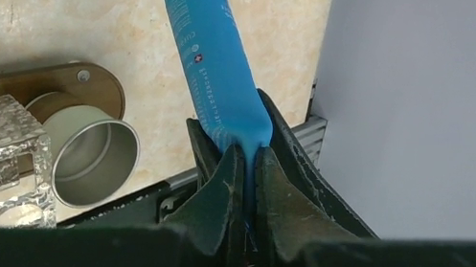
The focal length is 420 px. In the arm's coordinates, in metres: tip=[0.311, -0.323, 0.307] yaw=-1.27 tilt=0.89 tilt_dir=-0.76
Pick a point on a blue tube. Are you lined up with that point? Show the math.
Blue tube: pixel (232, 113)
Where the gripper would land if lowered vertically: (207, 123)
Gap right in the image ≈ 0.001 m
Gap up in the image ≈ 0.008 m
Image right, in the arm's axes = (cos(yaw), sin(yaw)) = (cos(-1.27), sin(-1.27)) = (0.296, -0.955)
Image up, in the arm's axes = (-sin(yaw), cos(yaw)) = (0.955, 0.296)
Move = gap right * image right + gap up * image up = 0.001 * (0.296, -0.955) + 0.008 * (0.955, 0.296) = (0.008, 0.001) m
New position = tip + move = (0.311, -0.323) + (0.008, 0.001) = (0.319, -0.322) m
Length of the move = sqrt(0.008^2 + 0.001^2) = 0.008 m
Lined up (within 0.02 m)? 0.008 < 0.02, so yes
